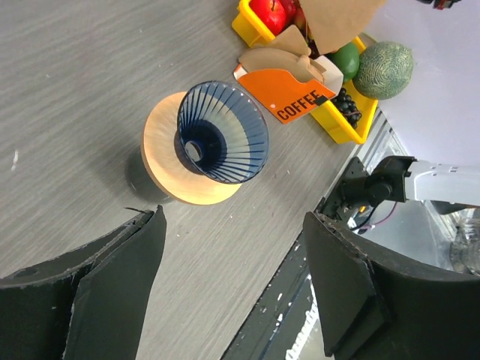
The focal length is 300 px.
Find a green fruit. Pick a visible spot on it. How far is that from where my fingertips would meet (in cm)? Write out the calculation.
Where the fingertips would meet: at (234, 217), depth ≈ 14.9 cm
Green fruit: at (385, 69), depth ≈ 58.7 cm
Forward = object depth - fingertip depth = 58.7 - 14.9 = 43.8 cm
Right of the fingertips ≈ 29.5 cm
Down from the fingertips ≈ -24.4 cm
Straight-line distance = sqrt(forward^2 + right^2 + down^2) = sqrt(43.8^2 + 29.5^2 + (-24.4)^2) = 58.2 cm
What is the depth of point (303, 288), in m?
0.534
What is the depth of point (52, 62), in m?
0.366
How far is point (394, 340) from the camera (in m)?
0.070
